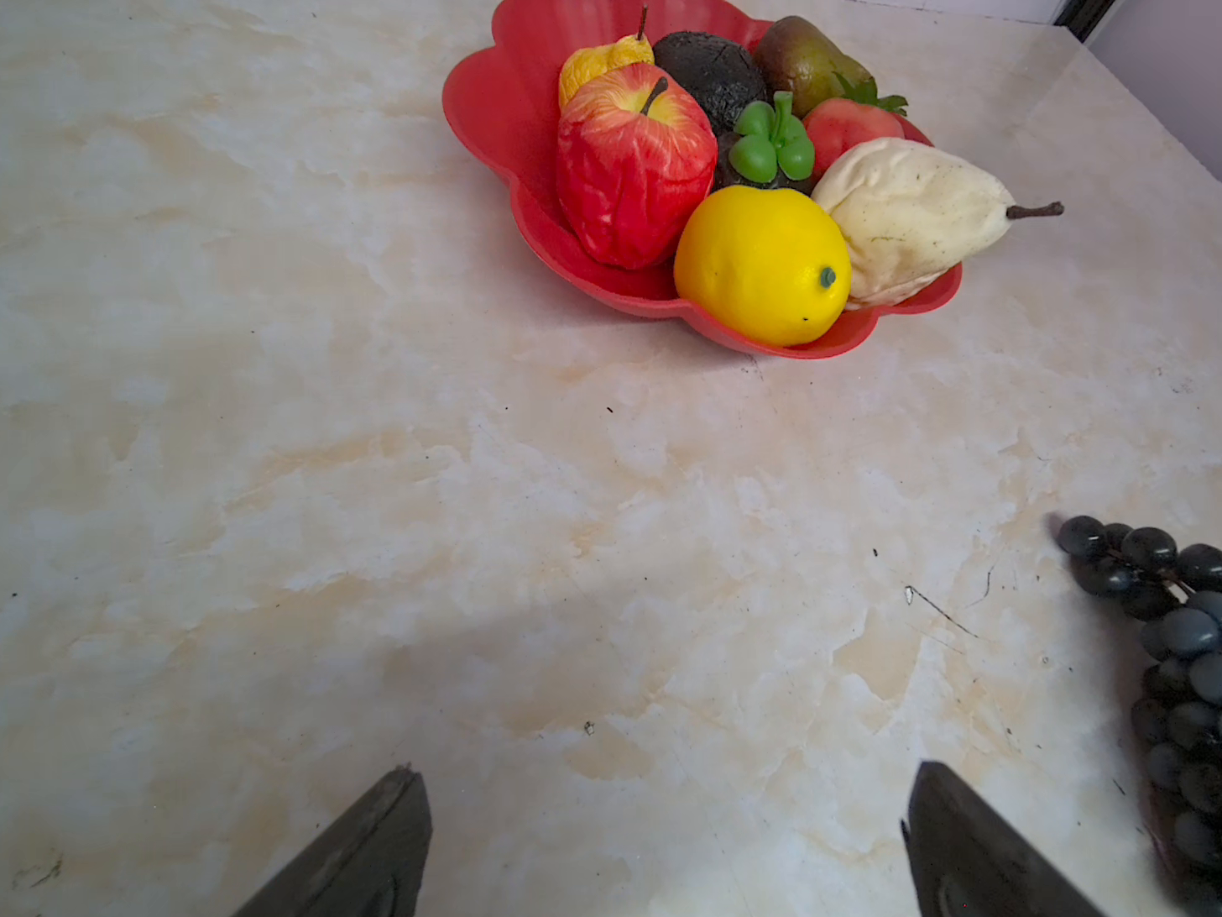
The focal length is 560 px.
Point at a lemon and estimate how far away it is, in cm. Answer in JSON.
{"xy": [762, 254], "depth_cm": 21.2}
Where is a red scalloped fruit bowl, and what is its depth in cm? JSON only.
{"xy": [498, 99], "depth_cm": 25.7}
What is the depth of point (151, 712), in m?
0.161
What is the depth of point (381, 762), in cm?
16.9
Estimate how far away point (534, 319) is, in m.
0.257
